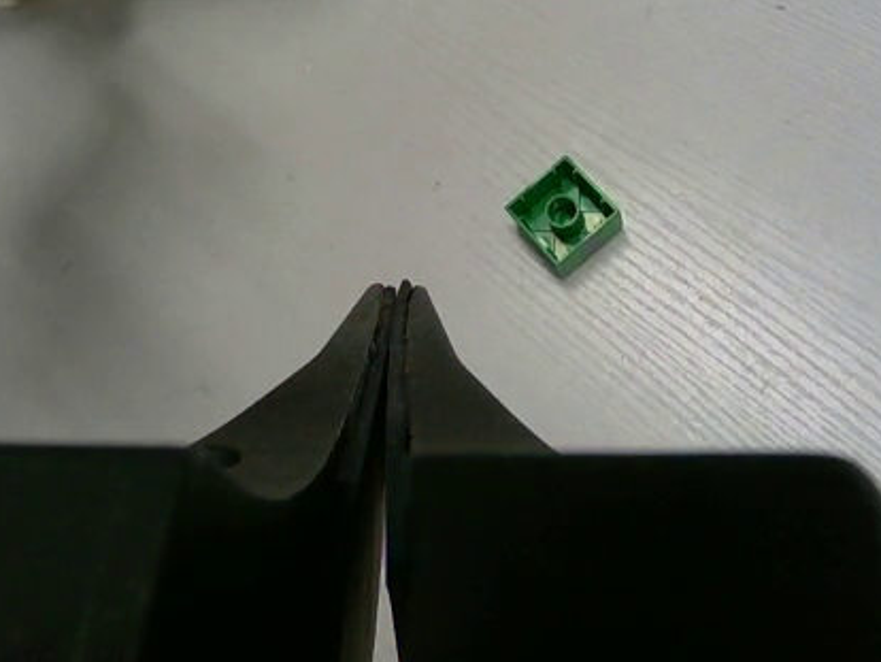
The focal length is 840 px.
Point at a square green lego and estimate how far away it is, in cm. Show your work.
Position in the image: (567, 213)
Edge pixels: (538, 181), (595, 250)
Span in pixels = √((595 - 538)² + (250 - 181)²) = 89 px
Real span ≈ 3.5 cm
Depth = focal length · real span / span in pixels = 840 · 3.5 / 89 = 33.0 cm
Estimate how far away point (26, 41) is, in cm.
45.5
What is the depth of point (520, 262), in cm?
34.0
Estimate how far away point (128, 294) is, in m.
0.388
